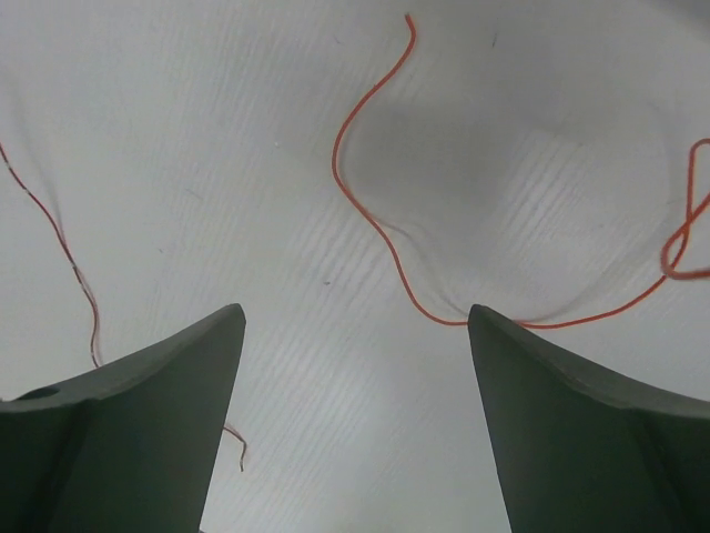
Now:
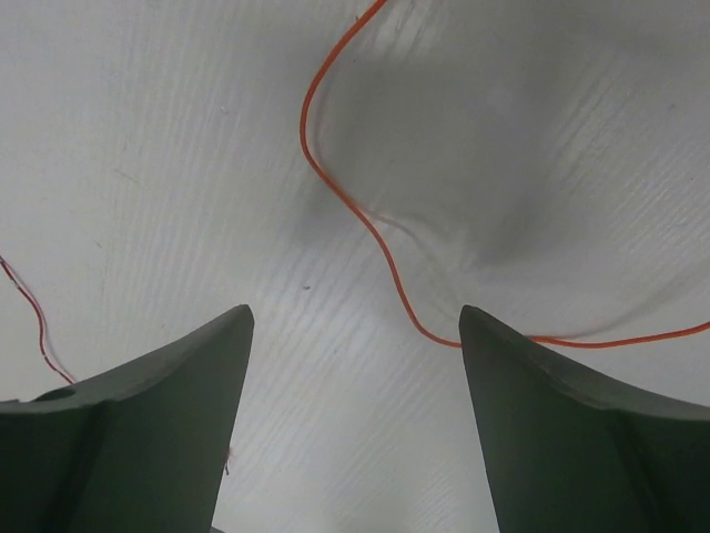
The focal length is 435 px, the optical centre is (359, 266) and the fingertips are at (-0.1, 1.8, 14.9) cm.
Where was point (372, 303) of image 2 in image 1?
[380, 292]
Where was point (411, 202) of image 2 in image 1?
[410, 211]
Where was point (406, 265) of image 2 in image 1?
[407, 260]
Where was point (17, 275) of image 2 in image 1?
[84, 279]
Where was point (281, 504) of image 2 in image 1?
[289, 503]
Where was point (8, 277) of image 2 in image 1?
[77, 280]
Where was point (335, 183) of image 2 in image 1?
[354, 198]
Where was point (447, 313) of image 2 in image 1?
[439, 297]
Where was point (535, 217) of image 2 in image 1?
[499, 223]
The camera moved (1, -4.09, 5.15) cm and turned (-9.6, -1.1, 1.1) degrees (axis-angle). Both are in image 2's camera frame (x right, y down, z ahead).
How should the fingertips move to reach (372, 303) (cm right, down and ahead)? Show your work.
Same point in image 1: (380, 292)
Lens distortion: small
Without the rotation = (380, 292) rotated by (9.6, 1.1, -1.1) degrees = (388, 218)
Shift in y = 218 - 303 = -85 px
Pixels from centre = 218 - 266 = -48 px
Depth = (focal length × move down - pixels from centre × move ahead) / shift = (435 × (-4.09) - (-48) × 5.15) / (-85) = (-1779.15 - (-247.2)) / (-85) = -1531.95 / (-85) = 18.0 cm
Right of the camera = (x - centre x) × depth / focal length = (372 - 359) × 18.0 / 435 = 0.5 cm
Down from the camera = (y - centre y) × depth / focal length = (303 - 266) × 18.0 / 435 = 1.5 cm
From the fingertips = (right, down, depth) - fingertips = (0.5, 1.5, 18.0) - (-0.1, 1.8, 14.9) = (0.6, -0.3, 3.1) cm
Would closing now pinch that exact spot? no
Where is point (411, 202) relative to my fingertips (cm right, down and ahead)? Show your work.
Same point in image 1: (410, 211)
Lens distortion: small
Without the rotation = (410, 211) rotated by (9.6, 1.1, -1.1) degrees = (419, 133)
Shift in y = 133 - 202 = -69 px
Pixels from centre = 133 - 266 = -133 px
Depth = (focal length × move down - pixels from centre × move ahead) / shift = (435 × (-4.09) - (-133) × 5.15) / (-69) = (-1779.15 - (-684.95)) / (-69) = -1094.2 / (-69) = 15.9 cm
Right of the camera = (x - centre x) × depth / focal length = (411 - 359) × 15.9 / 435 = 1.9 cm
Down from the camera = (y - centre y) × depth / focal length = (202 - 266) × 15.9 / 435 = -2.3 cm
From the fingertips = (right, down, depth) - fingertips = (1.9, -2.3, 15.9) - (-0.1, 1.8, 14.9) = (2.0, -4.1, 1.0) cm
Would closing now pinch that exact spot? no
